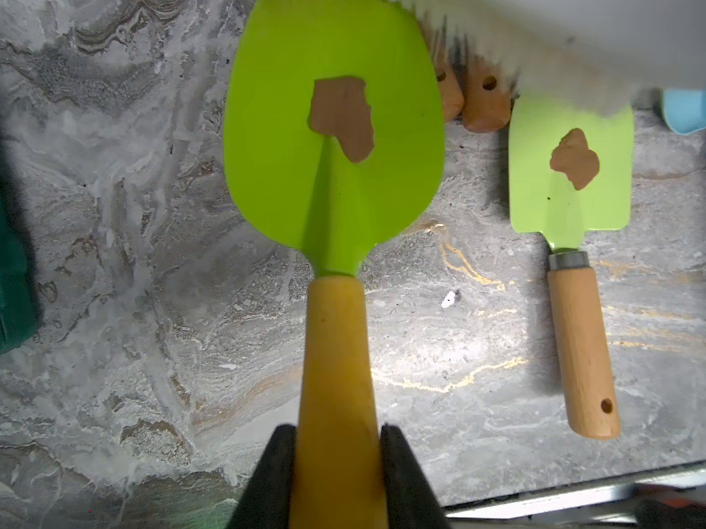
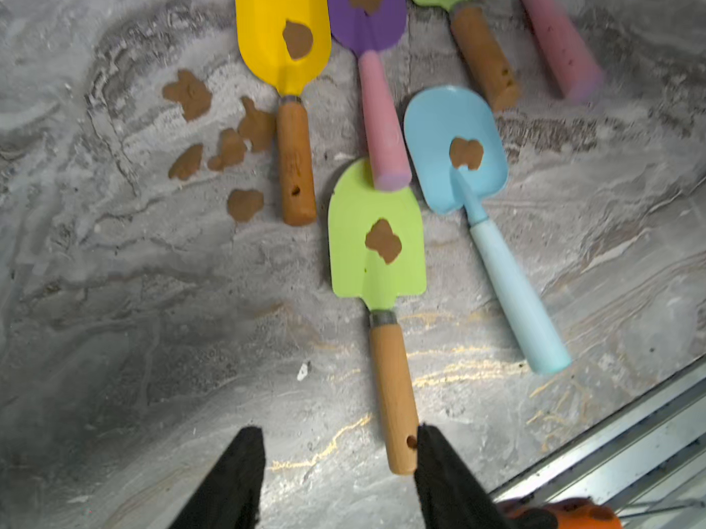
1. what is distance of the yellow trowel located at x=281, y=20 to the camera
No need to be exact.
25cm
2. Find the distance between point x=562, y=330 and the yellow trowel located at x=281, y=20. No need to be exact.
30cm
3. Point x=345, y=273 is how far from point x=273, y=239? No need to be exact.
6cm
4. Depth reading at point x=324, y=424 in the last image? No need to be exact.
23cm
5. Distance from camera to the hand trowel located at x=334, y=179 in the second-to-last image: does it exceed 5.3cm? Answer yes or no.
Yes
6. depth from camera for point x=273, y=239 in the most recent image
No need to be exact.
24cm
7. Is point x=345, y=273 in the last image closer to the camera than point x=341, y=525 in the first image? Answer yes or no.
No
